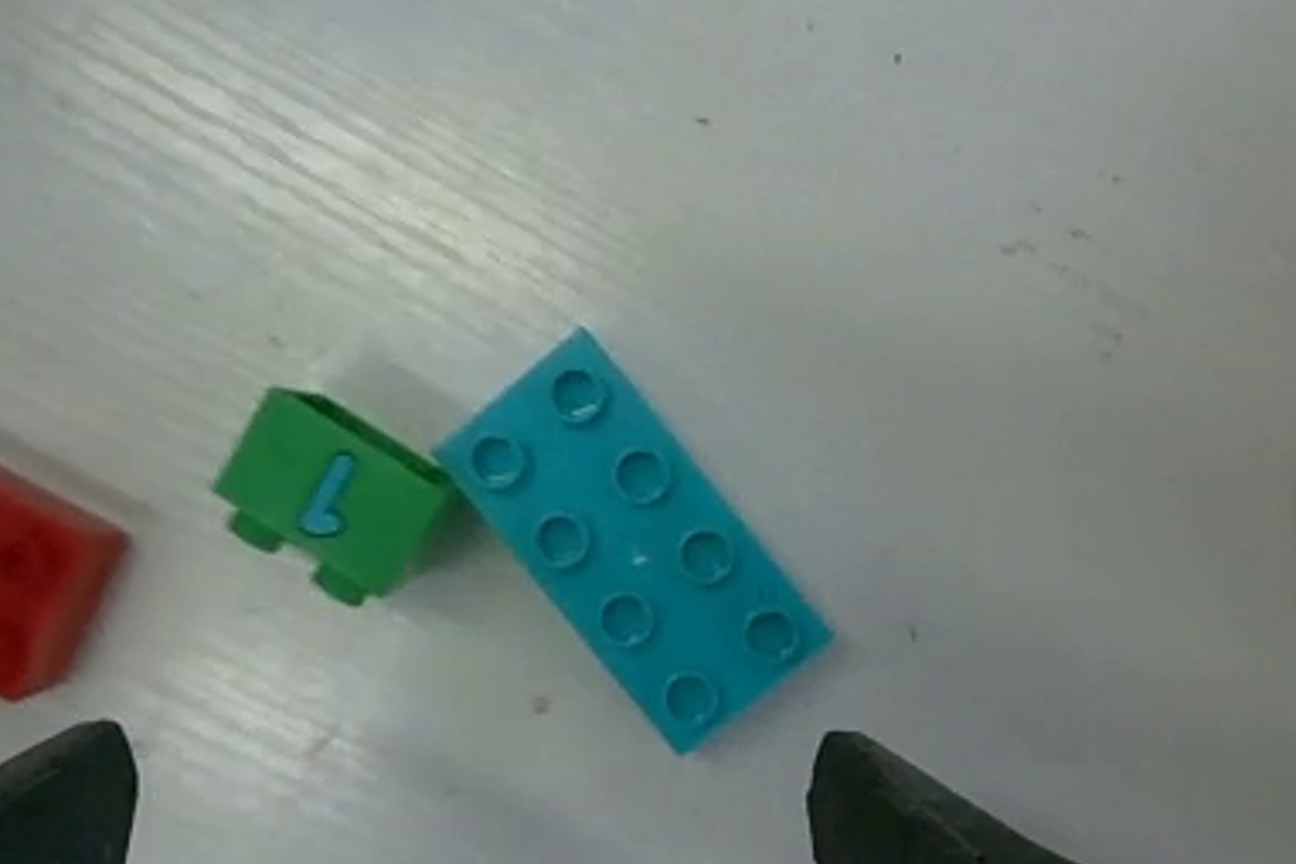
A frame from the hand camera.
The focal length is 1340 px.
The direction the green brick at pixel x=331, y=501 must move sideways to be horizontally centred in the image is right.
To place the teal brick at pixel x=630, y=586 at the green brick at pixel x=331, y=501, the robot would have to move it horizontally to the left in the image.
